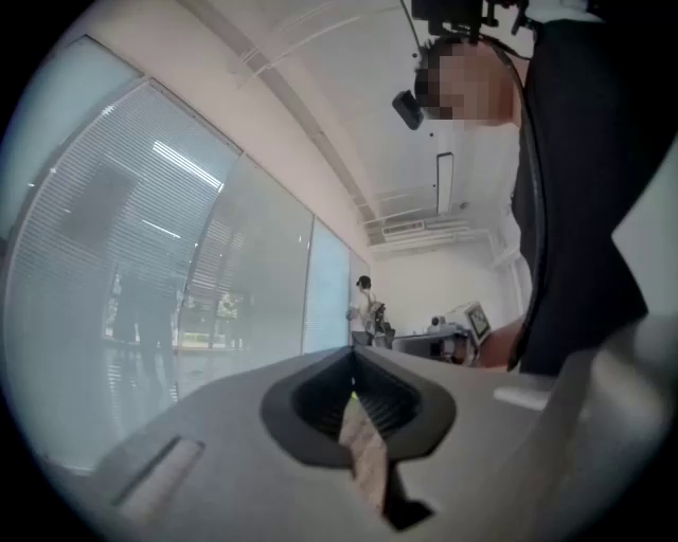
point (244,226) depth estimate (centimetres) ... 106.6
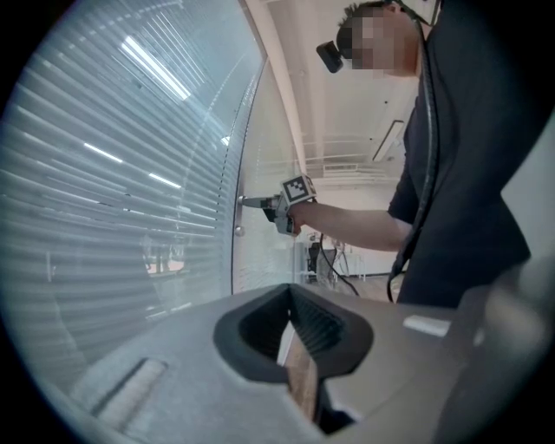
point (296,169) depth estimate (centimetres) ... 166.3
